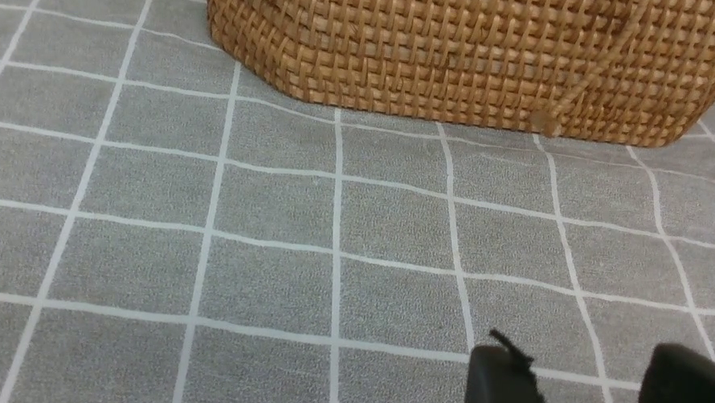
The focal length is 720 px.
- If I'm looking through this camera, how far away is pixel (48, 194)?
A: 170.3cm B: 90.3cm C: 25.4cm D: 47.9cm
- C: 25.4cm
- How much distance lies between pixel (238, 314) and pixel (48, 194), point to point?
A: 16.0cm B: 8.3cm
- B: 8.3cm
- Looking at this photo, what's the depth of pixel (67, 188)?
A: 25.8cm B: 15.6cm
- A: 25.8cm
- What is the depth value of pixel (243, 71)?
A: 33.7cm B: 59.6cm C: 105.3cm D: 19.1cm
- A: 33.7cm
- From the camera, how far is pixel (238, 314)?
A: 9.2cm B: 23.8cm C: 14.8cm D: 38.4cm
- B: 23.8cm
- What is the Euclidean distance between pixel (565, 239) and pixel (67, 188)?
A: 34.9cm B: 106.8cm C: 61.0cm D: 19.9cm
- D: 19.9cm
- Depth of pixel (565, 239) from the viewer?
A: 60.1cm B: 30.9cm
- B: 30.9cm
